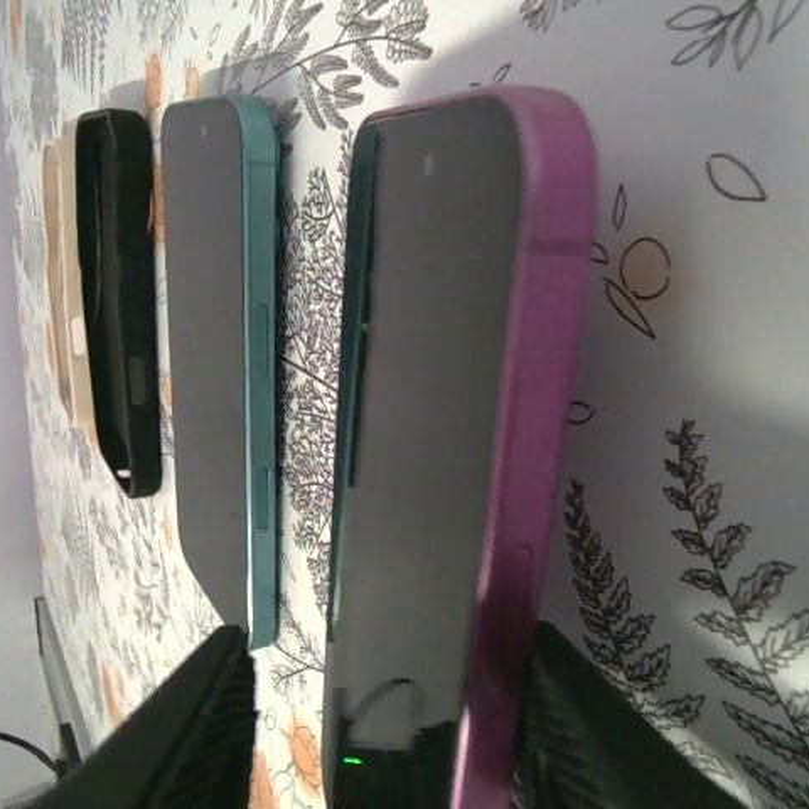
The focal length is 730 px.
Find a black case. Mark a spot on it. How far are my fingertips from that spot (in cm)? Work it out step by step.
Where the fingertips would meet: pixel (391, 668), depth ~ 9.5 cm
Black case: pixel (113, 133), depth ~ 25.2 cm
Ahead = object depth - fingertip depth = 25.2 - 9.5 = 15.7 cm
Right of the fingertips ~ -9.4 cm
Down from the fingertips ~ -13.1 cm
Distance = sqrt(ahead**2 + right**2 + down**2) = sqrt(15.7**2 + (-9.4)**2 + (-13.1)**2) = 22.5 cm
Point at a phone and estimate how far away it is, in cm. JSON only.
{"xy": [476, 160], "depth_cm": 8.8}
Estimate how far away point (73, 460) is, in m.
0.499
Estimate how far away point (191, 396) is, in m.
0.216
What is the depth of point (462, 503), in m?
0.097
